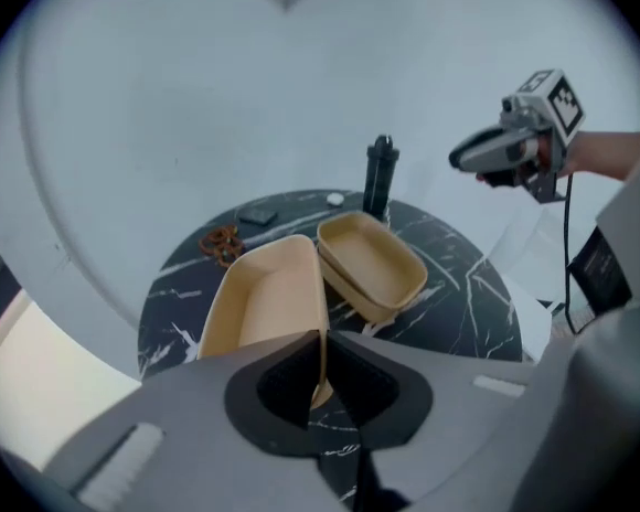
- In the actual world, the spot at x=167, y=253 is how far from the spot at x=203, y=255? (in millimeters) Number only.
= 125
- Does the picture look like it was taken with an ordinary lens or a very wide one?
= It looks like a very wide fisheye lens, with curved lines and dark corners.
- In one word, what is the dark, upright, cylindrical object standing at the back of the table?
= Bottle
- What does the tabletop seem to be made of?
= It looks like black marble, or a marble-patterned surface, with white veins.
